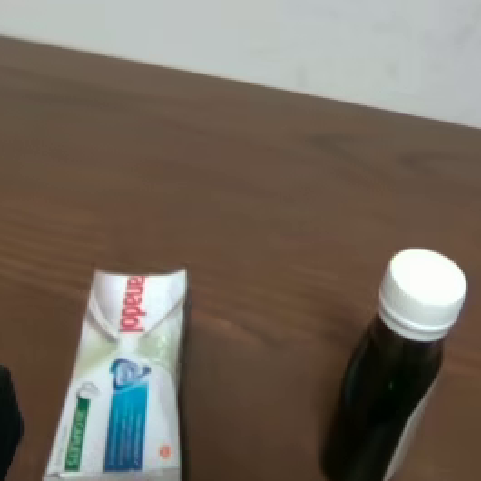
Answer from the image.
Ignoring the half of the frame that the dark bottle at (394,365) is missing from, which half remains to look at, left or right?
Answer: right
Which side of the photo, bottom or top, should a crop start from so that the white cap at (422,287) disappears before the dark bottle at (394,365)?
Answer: top
